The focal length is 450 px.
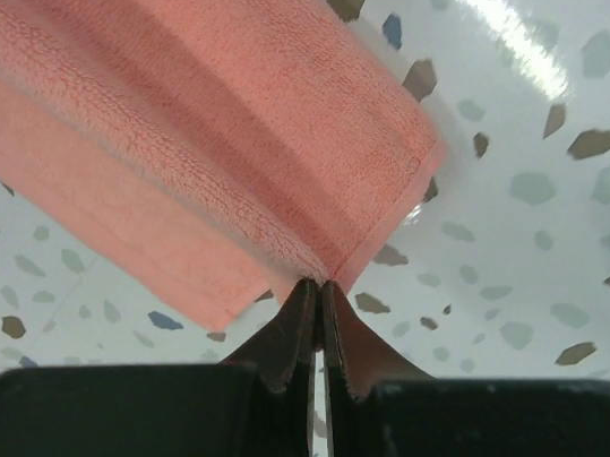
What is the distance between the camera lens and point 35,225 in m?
0.227

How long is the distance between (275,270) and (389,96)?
78 mm

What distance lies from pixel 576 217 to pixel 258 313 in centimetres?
15.8

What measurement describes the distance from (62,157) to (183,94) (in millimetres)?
78

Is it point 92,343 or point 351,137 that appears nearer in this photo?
point 351,137

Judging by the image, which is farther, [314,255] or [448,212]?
[448,212]

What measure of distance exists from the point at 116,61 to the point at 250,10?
0.051 meters

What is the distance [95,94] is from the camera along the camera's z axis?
0.473 feet

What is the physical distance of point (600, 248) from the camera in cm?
19.0

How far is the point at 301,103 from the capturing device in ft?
0.558

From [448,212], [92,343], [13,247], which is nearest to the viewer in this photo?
[448,212]

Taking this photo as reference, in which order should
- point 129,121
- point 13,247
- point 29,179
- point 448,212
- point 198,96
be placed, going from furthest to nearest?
1. point 13,247
2. point 29,179
3. point 448,212
4. point 198,96
5. point 129,121

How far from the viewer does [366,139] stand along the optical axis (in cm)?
17.1

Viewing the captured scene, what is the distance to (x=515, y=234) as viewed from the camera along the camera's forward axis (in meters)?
0.193

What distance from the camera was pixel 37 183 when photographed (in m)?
0.214

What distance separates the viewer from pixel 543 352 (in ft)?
0.733

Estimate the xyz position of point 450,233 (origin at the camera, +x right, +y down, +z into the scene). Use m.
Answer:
(0.066, 0.002, 0.197)

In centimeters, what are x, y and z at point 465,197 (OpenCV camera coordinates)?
(6.9, -1.3, 18.8)

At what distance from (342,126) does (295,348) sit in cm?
10.6

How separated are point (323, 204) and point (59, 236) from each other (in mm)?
142

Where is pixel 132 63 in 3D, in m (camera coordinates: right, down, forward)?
(-0.062, -0.059, 0.164)

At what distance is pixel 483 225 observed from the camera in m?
0.193

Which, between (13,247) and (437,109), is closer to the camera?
(437,109)
